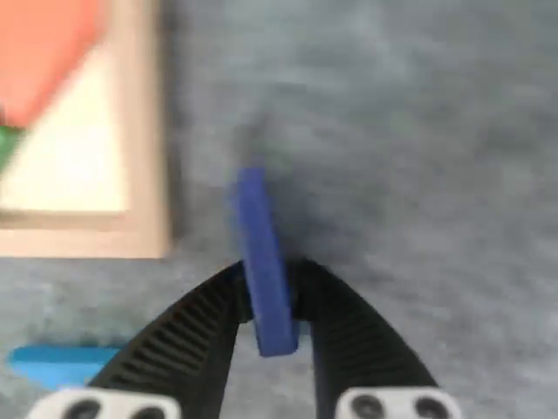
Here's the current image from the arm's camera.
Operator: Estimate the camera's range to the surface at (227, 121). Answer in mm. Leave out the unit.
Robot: 104
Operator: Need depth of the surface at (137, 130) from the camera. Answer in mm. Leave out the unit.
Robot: 101
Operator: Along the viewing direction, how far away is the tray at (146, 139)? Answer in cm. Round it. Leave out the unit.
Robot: 10
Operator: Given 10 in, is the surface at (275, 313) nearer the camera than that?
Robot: Yep
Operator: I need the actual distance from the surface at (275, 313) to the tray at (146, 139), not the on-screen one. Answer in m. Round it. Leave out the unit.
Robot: 0.06
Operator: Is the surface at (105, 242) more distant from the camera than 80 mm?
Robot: Yep
